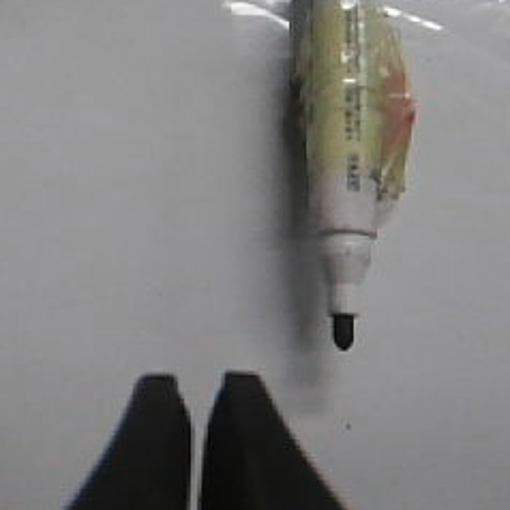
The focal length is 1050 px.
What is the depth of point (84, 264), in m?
0.273
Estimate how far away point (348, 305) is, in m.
0.247
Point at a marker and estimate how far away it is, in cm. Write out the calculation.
Pixel: (356, 106)
Opposite edges: (298, 96), (406, 82)
Apparent span = √((406 − 298)² + (96 − 82)²) = 109 px
Physical span ≈ 2.8 cm
Distance = focal length × physical span / apparent span = 1050 × 2.8 / 109 = 27.0 cm
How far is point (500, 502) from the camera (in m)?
0.260
